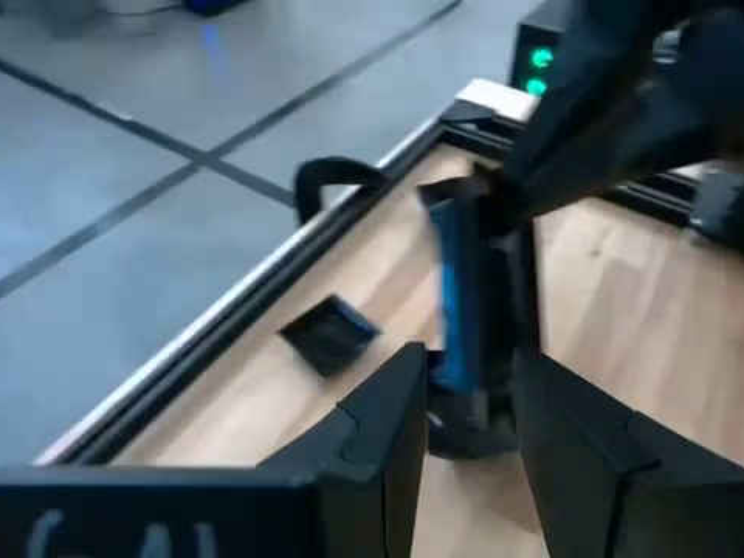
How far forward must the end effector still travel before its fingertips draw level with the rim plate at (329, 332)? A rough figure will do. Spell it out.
Twenty-nine centimetres.

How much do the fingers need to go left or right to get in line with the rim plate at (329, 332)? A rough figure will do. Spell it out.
Ten centimetres left.

